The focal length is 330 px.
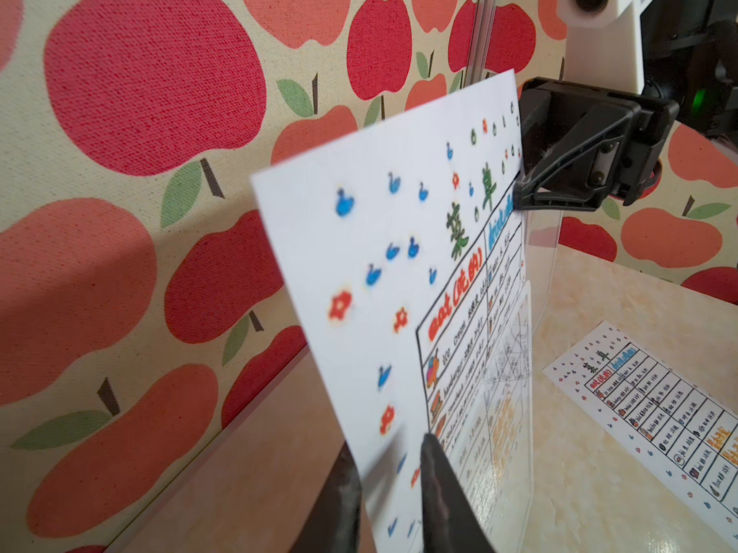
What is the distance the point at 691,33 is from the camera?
180mm

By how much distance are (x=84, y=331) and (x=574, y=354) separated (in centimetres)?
66.9

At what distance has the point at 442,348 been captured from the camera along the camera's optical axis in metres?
0.125

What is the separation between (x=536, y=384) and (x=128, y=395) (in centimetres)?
54.5

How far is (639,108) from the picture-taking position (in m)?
0.172

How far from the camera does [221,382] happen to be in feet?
1.474

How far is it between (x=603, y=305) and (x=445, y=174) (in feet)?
2.356

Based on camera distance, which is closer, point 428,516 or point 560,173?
point 428,516

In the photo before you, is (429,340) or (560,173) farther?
(560,173)

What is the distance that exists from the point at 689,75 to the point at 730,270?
0.787m

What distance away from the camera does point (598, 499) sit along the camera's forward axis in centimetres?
40.2

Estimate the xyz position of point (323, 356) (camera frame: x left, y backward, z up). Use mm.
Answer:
(10, -74, -16)

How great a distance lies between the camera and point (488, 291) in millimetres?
160

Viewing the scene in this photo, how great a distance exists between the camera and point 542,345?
1.880 feet

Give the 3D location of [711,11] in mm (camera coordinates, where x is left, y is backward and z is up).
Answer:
(-203, -172, 147)

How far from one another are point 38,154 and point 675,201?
1016 mm

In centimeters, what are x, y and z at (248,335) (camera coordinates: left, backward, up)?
(16.2, -46.0, -7.4)

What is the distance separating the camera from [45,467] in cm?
31.0

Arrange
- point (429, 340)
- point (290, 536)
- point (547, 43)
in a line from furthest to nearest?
1. point (547, 43)
2. point (290, 536)
3. point (429, 340)

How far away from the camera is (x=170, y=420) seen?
15.87 inches

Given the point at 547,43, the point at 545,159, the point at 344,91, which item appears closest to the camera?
the point at 545,159

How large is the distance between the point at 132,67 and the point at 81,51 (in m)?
0.031

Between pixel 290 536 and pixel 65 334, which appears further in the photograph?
pixel 290 536
